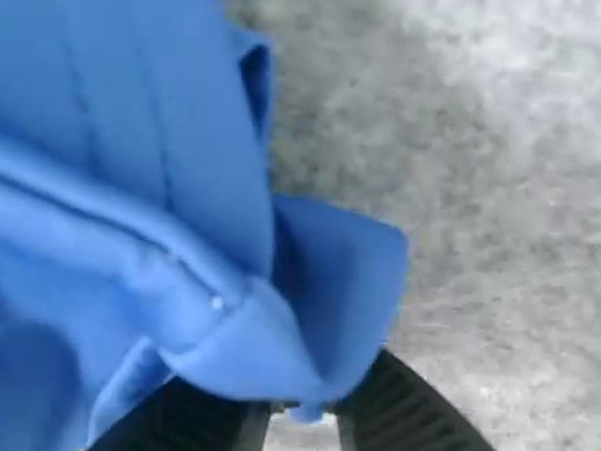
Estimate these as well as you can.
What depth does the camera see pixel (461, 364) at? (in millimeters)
132 millimetres

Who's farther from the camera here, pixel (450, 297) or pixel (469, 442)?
Pixel (450, 297)

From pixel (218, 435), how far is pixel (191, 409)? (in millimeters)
8 millimetres

